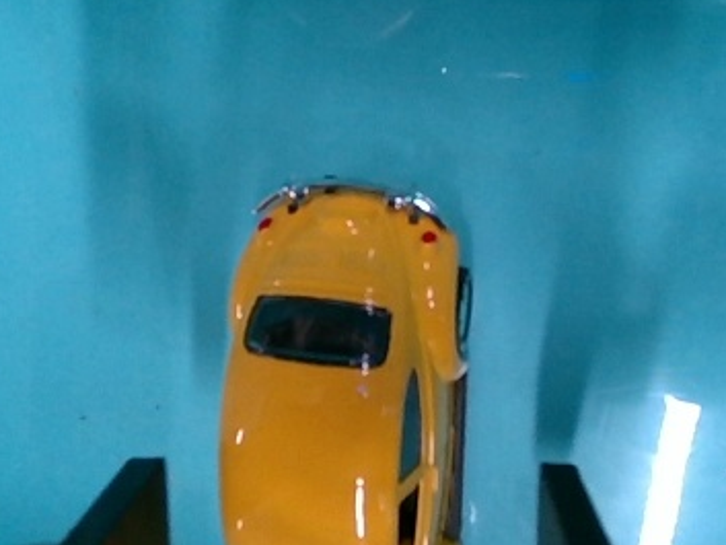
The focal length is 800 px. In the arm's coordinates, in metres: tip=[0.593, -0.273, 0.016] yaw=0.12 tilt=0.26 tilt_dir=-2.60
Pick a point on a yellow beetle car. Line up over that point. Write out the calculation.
Yellow beetle car: at (344, 428)
Going straight down, the gripper lands at: (357, 494)
Error right in the image ≈ 0.004 m
Error up in the image ≈ 0.027 m
Image right, in the arm's axes = (cos(yaw), sin(yaw)) = (cos(0.12), sin(0.12)) = (0.993, 0.120)
Image up, in the arm's axes = (-sin(yaw), cos(yaw)) = (-0.120, 0.993)
Move = error right × image right + error up × image up = 0.004 × (0.993, 0.120) + 0.027 × (-0.120, 0.993) = (0.001, 0.027) m
New position = tip + move = (0.593, -0.273) + (0.001, 0.027) = (0.594, -0.246) m
Length of the move = √(0.001² + 0.027²) = 0.027 m
Lined up to begin with (within 0.02 m)? 0.027 ≥ 0.02, so no
